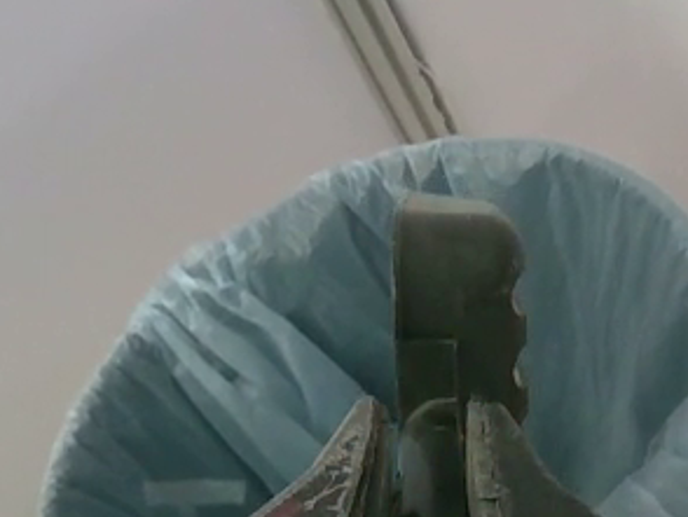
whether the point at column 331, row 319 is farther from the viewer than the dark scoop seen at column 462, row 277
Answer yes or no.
Yes
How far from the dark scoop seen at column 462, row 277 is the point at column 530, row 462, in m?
0.074 m
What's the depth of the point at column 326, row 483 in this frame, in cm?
10.6 cm
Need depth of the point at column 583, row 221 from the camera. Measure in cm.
32.8 cm
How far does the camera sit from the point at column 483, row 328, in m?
0.180 m
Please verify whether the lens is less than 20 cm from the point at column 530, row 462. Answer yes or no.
Yes
